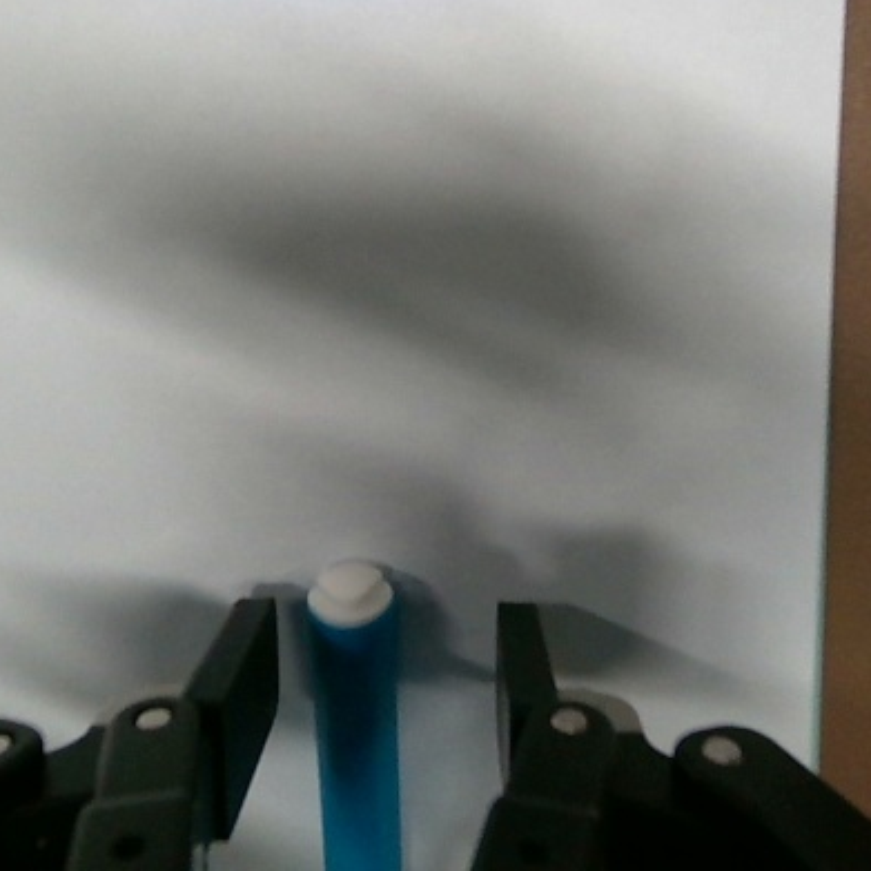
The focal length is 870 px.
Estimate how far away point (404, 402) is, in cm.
15.2
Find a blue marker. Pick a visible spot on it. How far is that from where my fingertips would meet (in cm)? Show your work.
Where the fingertips would meet: at (391, 654), depth ≈ 16.4 cm
Blue marker: at (350, 598), depth ≈ 15.1 cm
Ahead = object depth − fingertip depth = 15.1 − 16.4 = -1.3 cm
Right of the fingertips ≈ -0.6 cm
Down from the fingertips ≈ -1.5 cm
Straight-line distance = √(ahead² + right² + down²) = √((-1.3)² + (-0.6)² + (-1.5)²) = 2.1 cm
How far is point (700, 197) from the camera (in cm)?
14.2
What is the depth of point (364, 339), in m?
0.150
